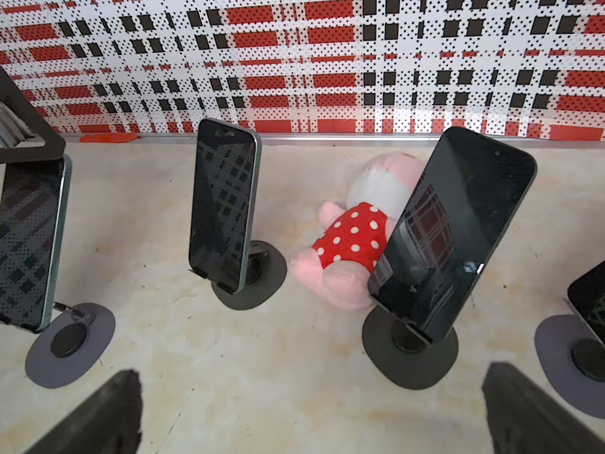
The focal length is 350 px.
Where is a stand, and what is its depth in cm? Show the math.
Location: (414, 362)
Endpoints: (362, 338), (452, 365)
Apparent size = sqrt((452 - 362)**2 + (365 - 338)**2) = 94 px
Real size ~ 8.1 cm
Depth = focal length * real size / apparent size = 350 * 8.1 / 94 = 30.2 cm
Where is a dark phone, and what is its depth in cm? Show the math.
Location: (474, 184)
Endpoints: (400, 319), (496, 141)
Apparent size = sqrt((496 - 400)**2 + (319 - 141)**2) = 202 px
Real size ~ 14.5 cm
Depth = focal length * real size / apparent size = 350 * 14.5 / 202 = 25.1 cm
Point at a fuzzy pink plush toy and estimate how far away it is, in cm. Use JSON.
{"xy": [333, 268], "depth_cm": 30.6}
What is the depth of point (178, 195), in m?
0.51
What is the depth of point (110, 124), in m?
0.69
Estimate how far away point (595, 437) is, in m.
0.07
